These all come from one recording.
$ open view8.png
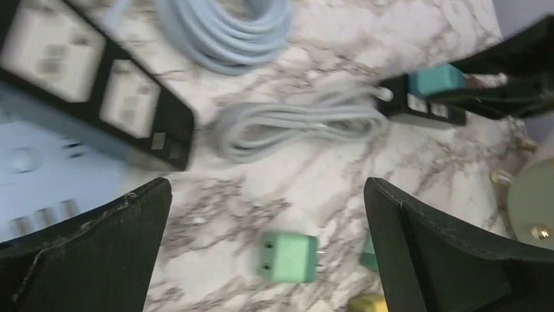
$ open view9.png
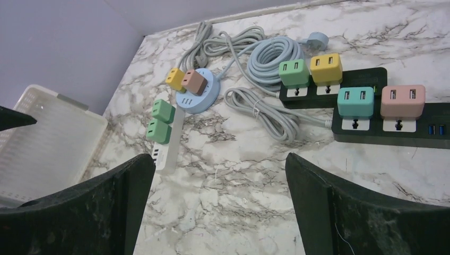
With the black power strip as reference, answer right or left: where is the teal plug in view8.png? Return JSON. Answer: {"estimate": "right"}
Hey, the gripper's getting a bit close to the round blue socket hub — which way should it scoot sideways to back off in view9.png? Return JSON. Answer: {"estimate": "right"}
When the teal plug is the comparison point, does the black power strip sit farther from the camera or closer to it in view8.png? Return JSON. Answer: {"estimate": "closer"}
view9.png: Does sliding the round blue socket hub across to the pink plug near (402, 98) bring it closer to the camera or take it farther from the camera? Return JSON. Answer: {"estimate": "closer"}
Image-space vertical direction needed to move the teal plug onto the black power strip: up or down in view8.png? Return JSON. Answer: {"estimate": "up"}
